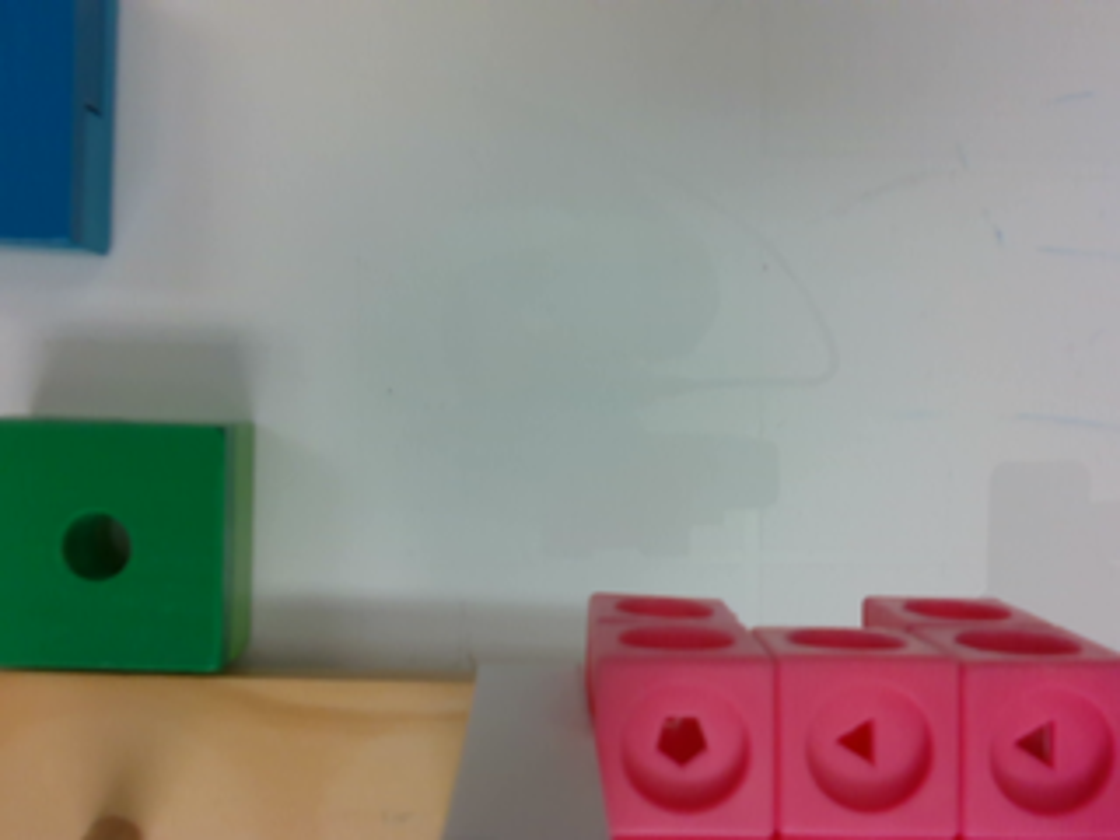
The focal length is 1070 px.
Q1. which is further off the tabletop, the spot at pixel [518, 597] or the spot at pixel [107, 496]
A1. It's the spot at pixel [107, 496].

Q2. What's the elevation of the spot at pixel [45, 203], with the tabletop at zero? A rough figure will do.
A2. It's 1 inch up.

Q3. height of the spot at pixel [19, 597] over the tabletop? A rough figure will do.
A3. Its height is 1 inch.

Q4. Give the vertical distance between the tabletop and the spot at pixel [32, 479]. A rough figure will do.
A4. Its height is 1 inch.

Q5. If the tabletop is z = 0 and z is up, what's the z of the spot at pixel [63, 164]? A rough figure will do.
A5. It's 1 inch up.

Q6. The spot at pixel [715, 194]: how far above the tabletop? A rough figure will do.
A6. Its height is 0 inches.

